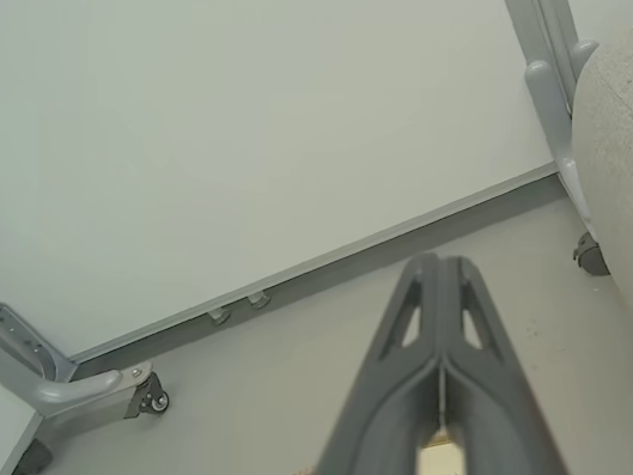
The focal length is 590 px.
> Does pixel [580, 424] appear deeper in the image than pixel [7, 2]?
no
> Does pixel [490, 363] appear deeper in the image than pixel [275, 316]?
no
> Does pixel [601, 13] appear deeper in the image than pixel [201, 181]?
no
